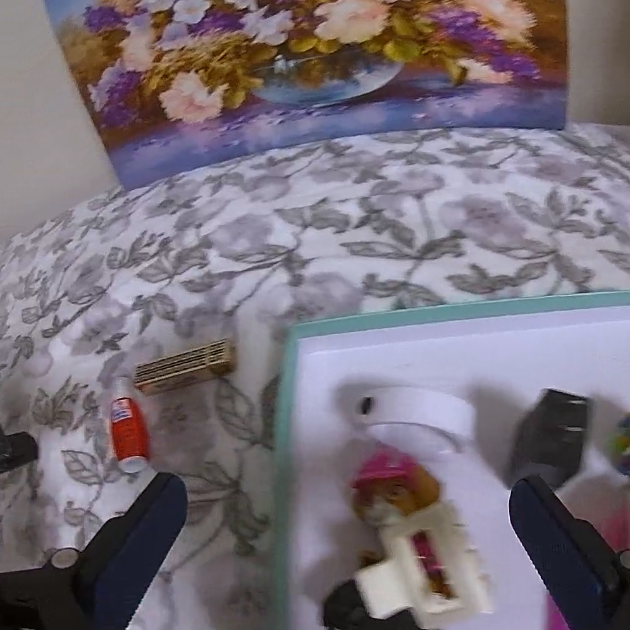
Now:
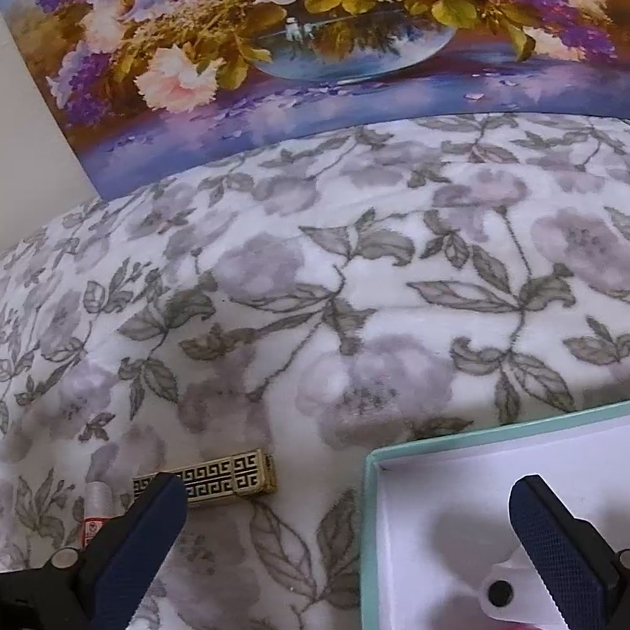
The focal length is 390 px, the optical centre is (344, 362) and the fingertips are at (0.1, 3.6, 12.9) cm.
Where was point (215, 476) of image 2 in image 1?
[195, 358]
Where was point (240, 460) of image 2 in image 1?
[214, 346]
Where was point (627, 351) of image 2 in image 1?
[501, 286]
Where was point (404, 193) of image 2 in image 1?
[351, 186]
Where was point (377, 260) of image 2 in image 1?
[323, 229]
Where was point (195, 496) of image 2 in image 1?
[178, 372]
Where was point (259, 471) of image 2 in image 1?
[225, 353]
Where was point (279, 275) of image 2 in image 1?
[255, 238]
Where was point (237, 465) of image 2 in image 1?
[211, 350]
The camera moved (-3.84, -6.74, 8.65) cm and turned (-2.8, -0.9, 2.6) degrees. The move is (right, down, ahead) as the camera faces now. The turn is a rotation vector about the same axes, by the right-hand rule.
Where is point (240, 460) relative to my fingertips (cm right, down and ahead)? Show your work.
In image 1: (214, 346)
Lens distortion: small
With the camera's turn undone = (214, 346) rotated by (2.8, 0.9, -2.6) degrees = (219, 333)
Shift in y = 333 − 460 = -127 px
Pixels from centre = 333 − 362 = -29 px
Depth = (focal length × move down − pixels from centre × move ahead) / shift = (390 × (-6.74) − (-29) × 8.65) / (-127) = (-2628.6 − (-250.85)) / (-127) = -2377.75 / (-127) = 18.7 cm
Right of the camera ≈ -5.2 cm
Down from the camera ≈ 5.0 cm
From the fingertips = (right, down, depth) − fingertips = (-5.2, 5.0, 18.7) − (0.1, 3.6, 12.9) = (-5.3, 1.4, 5.8) cm
Between the fingers? no
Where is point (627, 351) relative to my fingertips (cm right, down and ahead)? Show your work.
In image 1: (501, 286)
Lens distortion: too large to triangulate
Estimated depth ≈ 17.1 cm
Right of the camera ≈ 15.3 cm
Down from the camera ≈ -0.6 cm
From the fingertips = (right, down, depth) − fingertips = (15.3, -0.6, 17.1) − (0.1, 3.6, 12.9) = (15.2, -4.2, 4.2) cm
Between the fingers? no
